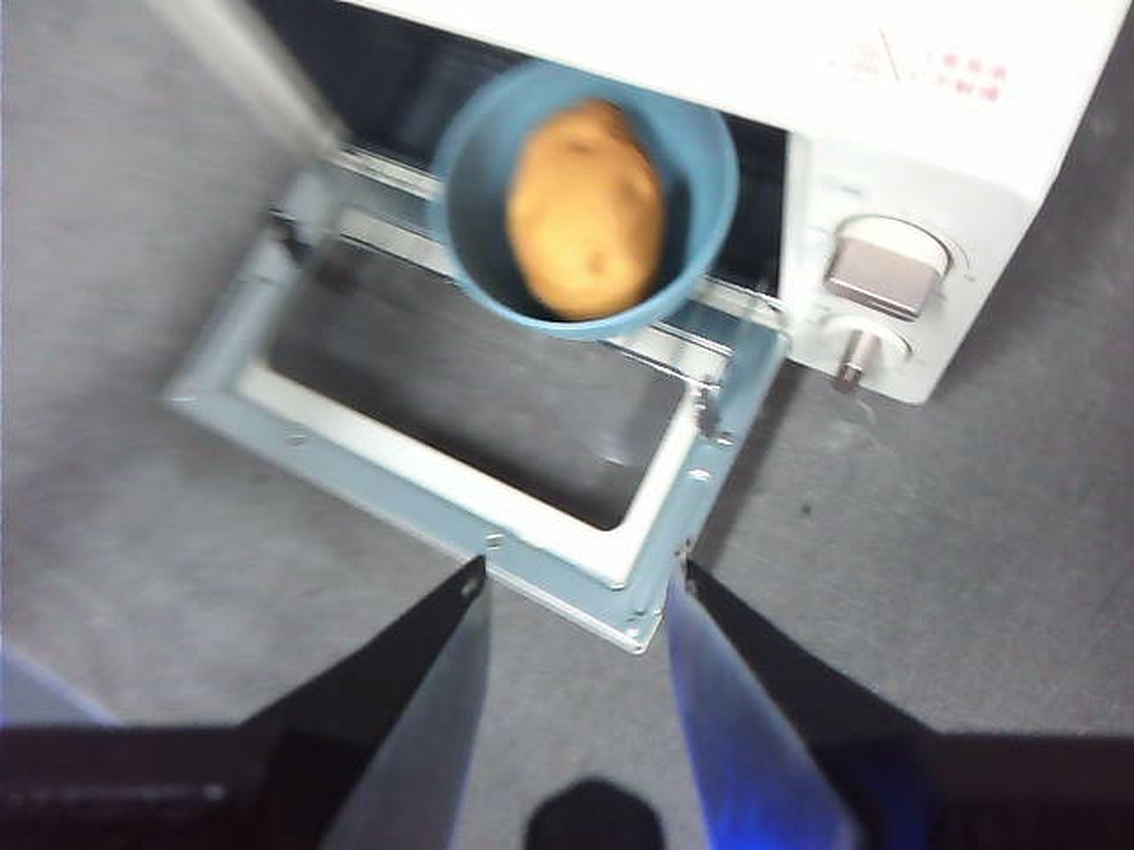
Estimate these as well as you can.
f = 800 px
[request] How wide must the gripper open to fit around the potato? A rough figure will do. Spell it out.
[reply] Seven centimetres
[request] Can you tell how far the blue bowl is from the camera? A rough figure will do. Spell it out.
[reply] Thirty-two centimetres
